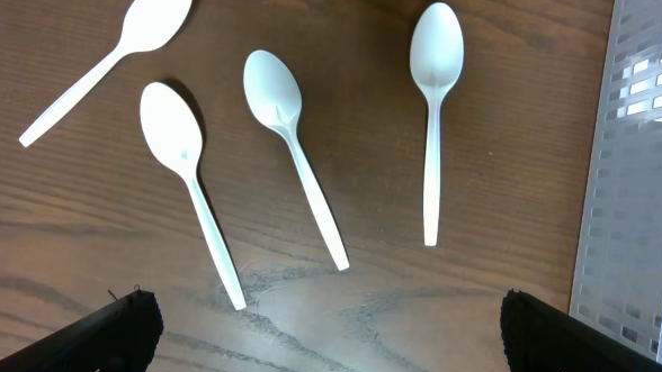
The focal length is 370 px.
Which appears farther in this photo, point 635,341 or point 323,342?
point 323,342

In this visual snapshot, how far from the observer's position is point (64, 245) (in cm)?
26.0

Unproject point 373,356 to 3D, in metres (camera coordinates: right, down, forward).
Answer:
(0.030, 0.124, 0.265)

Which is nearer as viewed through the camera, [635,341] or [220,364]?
[635,341]

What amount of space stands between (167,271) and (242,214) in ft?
0.225

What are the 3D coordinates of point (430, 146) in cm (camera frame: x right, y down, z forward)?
(7.1, -2.8, 26.4)

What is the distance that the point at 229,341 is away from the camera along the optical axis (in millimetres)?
263

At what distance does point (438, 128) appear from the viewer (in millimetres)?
264

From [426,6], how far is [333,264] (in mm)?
200

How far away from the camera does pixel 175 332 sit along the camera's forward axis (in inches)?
10.31

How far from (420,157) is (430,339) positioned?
132 mm

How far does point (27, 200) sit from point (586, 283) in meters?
0.399

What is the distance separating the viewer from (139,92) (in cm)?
26.1

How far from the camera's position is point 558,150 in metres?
0.267

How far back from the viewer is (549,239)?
267 mm

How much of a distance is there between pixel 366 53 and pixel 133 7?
0.168 metres

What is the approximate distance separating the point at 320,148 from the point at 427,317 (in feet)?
0.473

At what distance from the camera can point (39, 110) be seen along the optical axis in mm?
260

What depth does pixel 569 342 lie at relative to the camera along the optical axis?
70 mm

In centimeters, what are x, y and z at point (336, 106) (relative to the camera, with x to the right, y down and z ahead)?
(0.4, -5.8, 26.4)
